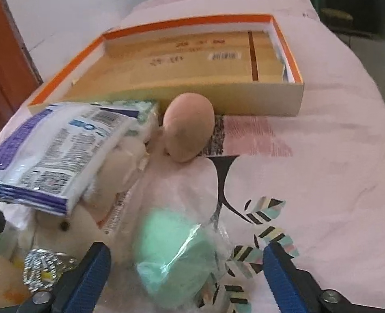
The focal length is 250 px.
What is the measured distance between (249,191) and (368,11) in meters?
2.512

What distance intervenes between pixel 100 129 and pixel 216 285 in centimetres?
11.3

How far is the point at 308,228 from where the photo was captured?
0.139 m

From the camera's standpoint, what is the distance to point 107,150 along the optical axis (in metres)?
0.136

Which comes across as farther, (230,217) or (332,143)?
(332,143)

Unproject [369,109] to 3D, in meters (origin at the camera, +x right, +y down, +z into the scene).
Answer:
(0.182, -0.053, 0.209)

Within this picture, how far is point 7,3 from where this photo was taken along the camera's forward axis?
0.287 m

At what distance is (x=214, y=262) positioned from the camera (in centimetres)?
11.7

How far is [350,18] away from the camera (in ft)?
4.546

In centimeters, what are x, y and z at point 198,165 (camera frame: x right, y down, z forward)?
(0.5, 0.7, 19.0)

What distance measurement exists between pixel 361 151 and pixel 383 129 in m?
0.050

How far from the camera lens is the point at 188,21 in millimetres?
374

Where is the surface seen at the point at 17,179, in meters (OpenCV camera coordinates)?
(-0.083, 0.009, 0.098)

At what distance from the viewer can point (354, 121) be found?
7.84 inches

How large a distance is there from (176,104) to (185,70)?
4.50 inches

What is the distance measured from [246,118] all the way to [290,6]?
494 mm

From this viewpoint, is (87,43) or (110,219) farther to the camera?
(87,43)

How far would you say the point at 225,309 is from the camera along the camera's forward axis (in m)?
0.114

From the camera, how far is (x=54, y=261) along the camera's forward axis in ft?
0.345

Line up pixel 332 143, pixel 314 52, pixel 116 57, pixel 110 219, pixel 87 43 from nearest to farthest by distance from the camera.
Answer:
pixel 110 219 < pixel 332 143 < pixel 314 52 < pixel 116 57 < pixel 87 43

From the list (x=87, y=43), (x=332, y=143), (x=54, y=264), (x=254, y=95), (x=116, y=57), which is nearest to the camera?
(x=54, y=264)

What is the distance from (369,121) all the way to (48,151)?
261 millimetres

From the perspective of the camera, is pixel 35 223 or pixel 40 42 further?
pixel 40 42
